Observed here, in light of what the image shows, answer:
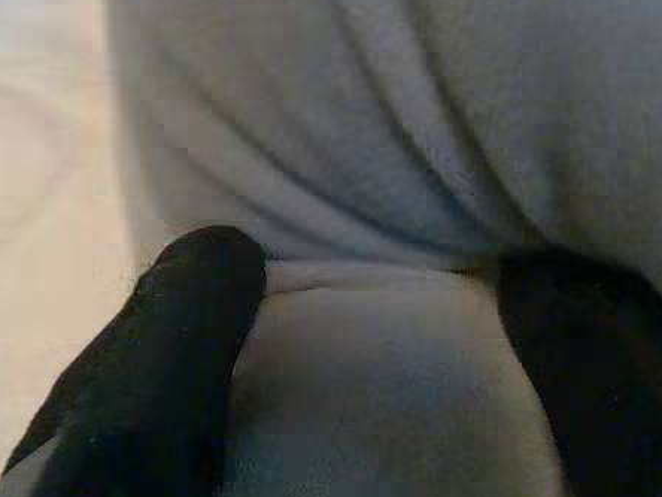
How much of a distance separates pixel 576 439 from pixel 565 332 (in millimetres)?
13

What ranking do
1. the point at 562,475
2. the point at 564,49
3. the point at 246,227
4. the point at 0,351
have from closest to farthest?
the point at 564,49
the point at 562,475
the point at 246,227
the point at 0,351

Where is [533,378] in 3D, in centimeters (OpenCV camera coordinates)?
(2.9, 1.9, 8.9)

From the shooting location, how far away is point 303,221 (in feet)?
0.323

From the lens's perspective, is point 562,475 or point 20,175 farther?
point 20,175

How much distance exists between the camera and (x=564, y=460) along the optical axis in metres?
0.079

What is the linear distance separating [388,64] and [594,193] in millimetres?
29

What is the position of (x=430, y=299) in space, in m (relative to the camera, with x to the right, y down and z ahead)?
(0.016, 0.008, 0.098)

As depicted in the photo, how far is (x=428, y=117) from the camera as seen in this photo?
2.98 inches

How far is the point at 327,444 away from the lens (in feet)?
0.283

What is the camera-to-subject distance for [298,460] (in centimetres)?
8.5

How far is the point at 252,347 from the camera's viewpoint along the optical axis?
9.5cm

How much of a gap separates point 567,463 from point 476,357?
2.0cm

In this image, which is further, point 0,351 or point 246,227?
point 0,351

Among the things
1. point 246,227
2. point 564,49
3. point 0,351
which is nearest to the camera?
point 564,49

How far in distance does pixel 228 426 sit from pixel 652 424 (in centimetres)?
5.3

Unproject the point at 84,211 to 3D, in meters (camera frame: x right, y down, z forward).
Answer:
(-0.072, -0.011, 0.176)

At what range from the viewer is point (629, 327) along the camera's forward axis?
65mm

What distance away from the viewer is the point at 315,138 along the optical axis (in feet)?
0.293

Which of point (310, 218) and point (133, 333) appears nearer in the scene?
point (133, 333)

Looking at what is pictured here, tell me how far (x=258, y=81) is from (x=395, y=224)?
0.098ft

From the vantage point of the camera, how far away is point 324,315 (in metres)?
0.098
